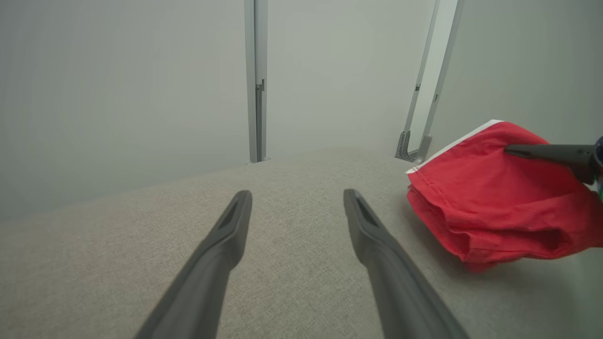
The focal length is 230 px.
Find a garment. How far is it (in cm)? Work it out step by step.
Location: (480, 207)
Opposite edges: (464, 136), (541, 258)
Size in the image = sqrt((541 - 464)^2 + (258 - 136)^2) = 144 px
Physical size: about 15.2 cm
Depth = focal length * physical size / size in the image = 230 * 15.2 / 144 = 24.3 cm
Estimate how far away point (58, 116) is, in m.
0.45
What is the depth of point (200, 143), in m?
0.66
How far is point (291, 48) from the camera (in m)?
0.73
